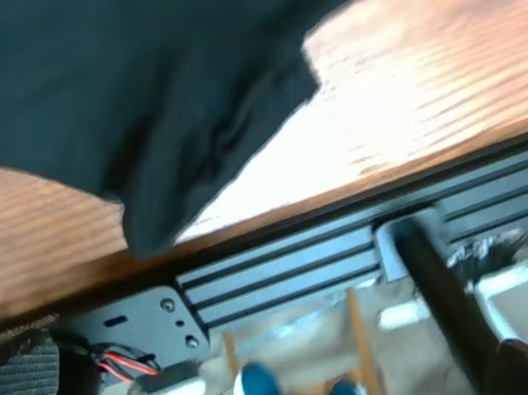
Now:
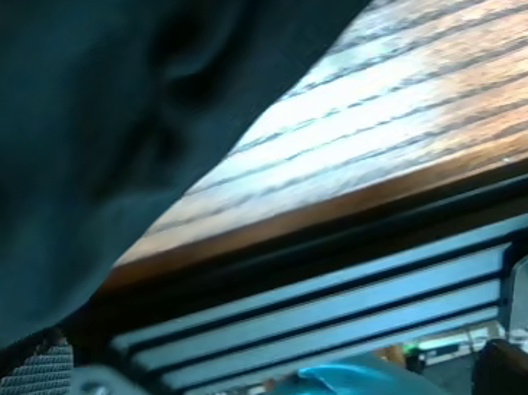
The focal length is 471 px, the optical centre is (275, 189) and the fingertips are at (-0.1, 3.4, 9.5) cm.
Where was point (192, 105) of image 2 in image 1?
[224, 154]
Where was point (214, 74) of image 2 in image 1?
[235, 139]
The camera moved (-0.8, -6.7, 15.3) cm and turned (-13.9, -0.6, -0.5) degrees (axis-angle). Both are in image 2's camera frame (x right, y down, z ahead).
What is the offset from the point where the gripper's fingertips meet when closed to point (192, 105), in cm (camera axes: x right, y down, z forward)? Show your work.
Match in image 1: (224, 154)
Lens distortion: small
With the camera's turn undone = (224, 154) rotated by (13.9, 0.6, 0.5) degrees = (227, 34)
Parallax in y = 34 − 105 = -71 px
Pixels from centre = 34 − 189 = -155 px
Depth = (focal length × move down − pixels from centre × move ahead) ÷ parallax = (471 × (-6.7) − (-155) × 15.3) ÷ (-71) = (-3155.7 − (-2371.5)) ÷ (-71) = -784.2 ÷ (-71) = 11.0 cm
Right of the camera = (x − centre x) × depth ÷ focal length = (192 − 275) × 11.0 ÷ 471 = -1.9 cm
Down from the camera = (y − centre y) × depth ÷ focal length = (105 − 189) × 11.0 ÷ 471 = -2.0 cm
From the fingertips = (right, down, depth) − fingertips = (-1.9, -2.0, 11.0) − (-0.1, 3.4, 9.5) = (-1.8, -5.4, 1.5) cm
Between the fingers? no
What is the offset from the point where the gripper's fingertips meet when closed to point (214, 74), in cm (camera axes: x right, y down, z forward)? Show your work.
Match in image 1: (235, 139)
Lens distortion: small
With the camera's turn undone = (235, 139) rotated by (13.9, 0.6, 0.5) degrees = (239, 18)
Parallax in y = 18 − 74 = -56 px
Pixels from centre = 18 − 189 = -171 px
Depth = (focal length × move down − pixels from centre × move ahead) ÷ parallax = (471 × (-6.7) − (-171) × 15.3) ÷ (-56) = (-3155.7 − (-2616.3)) ÷ (-56) = -539.4 ÷ (-56) = 9.6 cm
Right of the camera = (x − centre x) × depth ÷ focal length = (214 − 275) × 9.6 ÷ 471 = -1.2 cm
Down from the camera = (y − centre y) × depth ÷ focal length = (74 − 189) × 9.6 ÷ 471 = -2.3 cm
From the fingertips = (right, down, depth) − fingertips = (-1.2, -2.3, 9.6) − (-0.1, 3.4, 9.5) = (-1.1, -5.7, 0.1) cm
Between the fingers? no
